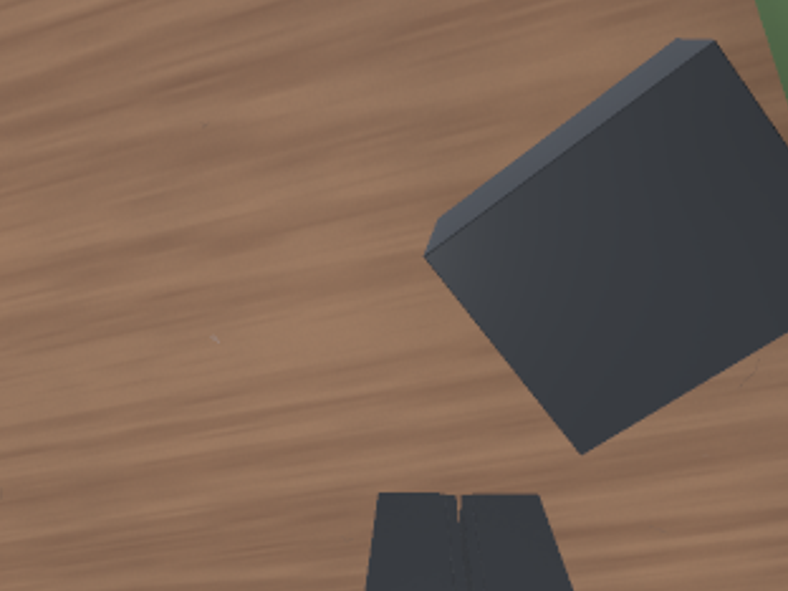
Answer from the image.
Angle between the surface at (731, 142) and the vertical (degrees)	90
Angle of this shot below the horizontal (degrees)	71
